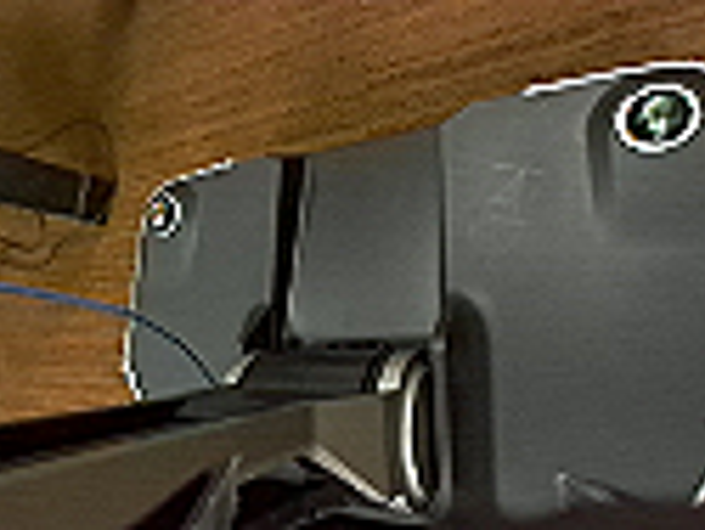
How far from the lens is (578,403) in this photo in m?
0.407

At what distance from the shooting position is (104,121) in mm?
960

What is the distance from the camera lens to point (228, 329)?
0.574m

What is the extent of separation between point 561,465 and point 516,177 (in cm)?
24.1

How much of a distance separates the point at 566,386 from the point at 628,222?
0.140 m

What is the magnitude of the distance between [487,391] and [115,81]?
0.902 m

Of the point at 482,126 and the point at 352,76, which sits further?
the point at 352,76

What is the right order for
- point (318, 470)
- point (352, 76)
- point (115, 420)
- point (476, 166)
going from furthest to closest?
point (352, 76) > point (476, 166) > point (318, 470) > point (115, 420)

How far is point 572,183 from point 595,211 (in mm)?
31

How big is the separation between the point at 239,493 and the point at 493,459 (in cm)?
20.5

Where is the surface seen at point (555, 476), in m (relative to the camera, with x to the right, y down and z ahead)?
(0.154, 0.162, 0.399)

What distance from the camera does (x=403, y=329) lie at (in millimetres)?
506

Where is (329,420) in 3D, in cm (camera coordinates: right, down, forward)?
(-1.4, 9.8, 32.0)

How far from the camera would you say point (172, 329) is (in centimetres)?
61.5

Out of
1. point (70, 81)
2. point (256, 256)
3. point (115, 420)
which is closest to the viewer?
point (115, 420)

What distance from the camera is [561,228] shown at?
0.441 m

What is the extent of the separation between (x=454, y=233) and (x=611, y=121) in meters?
0.158

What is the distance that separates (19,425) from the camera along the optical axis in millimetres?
231

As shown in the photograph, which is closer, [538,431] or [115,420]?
[115,420]

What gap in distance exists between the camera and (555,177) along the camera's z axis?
45.1 cm

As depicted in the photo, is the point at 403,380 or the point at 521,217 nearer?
the point at 403,380

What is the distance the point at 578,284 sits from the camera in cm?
42.7

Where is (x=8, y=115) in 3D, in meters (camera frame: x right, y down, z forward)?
(-0.774, -0.338, 1.097)
